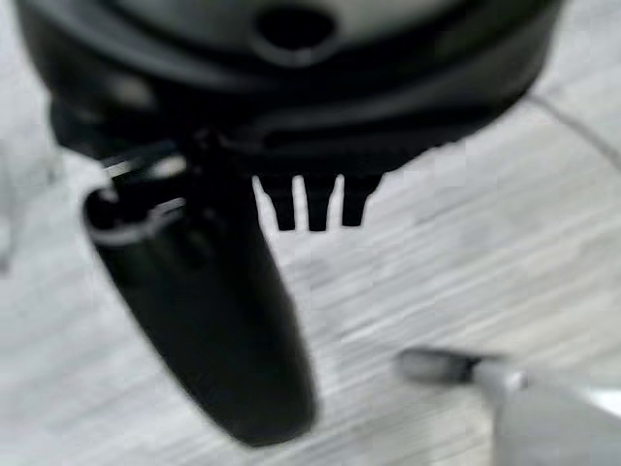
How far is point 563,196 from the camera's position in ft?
1.743

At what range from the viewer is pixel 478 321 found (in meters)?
0.522

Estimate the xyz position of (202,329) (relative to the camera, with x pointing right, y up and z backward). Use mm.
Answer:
(-24, -20, -67)

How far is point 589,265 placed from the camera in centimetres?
51.1

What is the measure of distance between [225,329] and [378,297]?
0.512 meters

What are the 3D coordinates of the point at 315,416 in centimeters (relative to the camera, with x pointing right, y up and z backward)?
(0.2, -6.1, -10.4)

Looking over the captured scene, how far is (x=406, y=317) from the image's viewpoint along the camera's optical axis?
538 mm

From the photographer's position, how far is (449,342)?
0.525 m

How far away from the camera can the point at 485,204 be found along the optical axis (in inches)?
21.58

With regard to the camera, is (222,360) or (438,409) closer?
(222,360)

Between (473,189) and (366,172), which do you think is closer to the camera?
(366,172)

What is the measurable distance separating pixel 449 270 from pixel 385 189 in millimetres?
194

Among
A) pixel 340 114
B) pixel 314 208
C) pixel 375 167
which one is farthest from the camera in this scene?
pixel 314 208

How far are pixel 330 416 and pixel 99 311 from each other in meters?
0.573

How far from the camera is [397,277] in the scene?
21.69 inches

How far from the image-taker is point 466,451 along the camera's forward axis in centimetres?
48.8

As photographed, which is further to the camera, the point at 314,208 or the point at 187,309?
the point at 314,208

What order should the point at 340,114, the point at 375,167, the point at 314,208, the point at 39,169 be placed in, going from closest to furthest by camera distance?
the point at 340,114, the point at 375,167, the point at 314,208, the point at 39,169

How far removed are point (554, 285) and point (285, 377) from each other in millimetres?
613

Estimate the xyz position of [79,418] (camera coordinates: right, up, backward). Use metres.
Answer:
(-0.524, -0.400, -0.663)

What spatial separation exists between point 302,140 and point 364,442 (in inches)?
23.86

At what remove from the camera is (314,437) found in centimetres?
54.2

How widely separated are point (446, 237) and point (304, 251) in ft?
0.896
